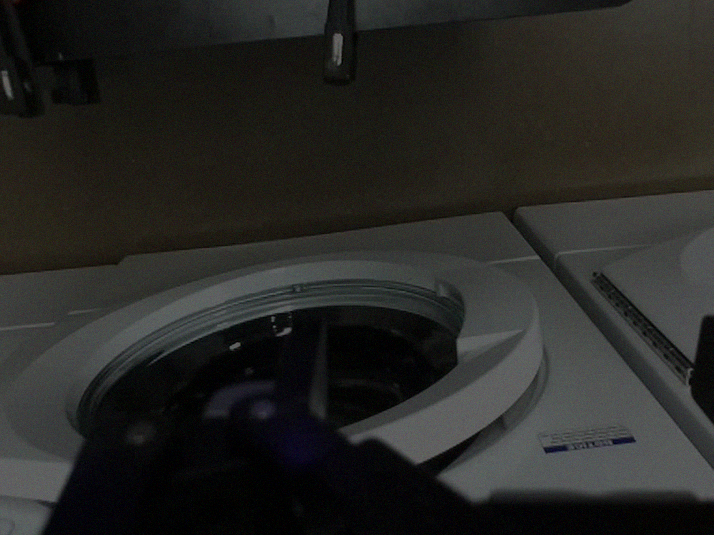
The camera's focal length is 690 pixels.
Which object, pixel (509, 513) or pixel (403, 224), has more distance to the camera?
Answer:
pixel (403, 224)
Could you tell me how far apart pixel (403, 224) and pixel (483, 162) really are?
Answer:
17.1 cm
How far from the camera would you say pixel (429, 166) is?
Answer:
115.3 cm
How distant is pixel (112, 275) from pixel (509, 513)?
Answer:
110.1 cm
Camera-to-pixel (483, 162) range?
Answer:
115.2 cm
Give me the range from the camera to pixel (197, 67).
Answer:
108.5 cm
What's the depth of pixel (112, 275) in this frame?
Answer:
111.6 cm
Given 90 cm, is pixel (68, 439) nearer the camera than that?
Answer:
yes
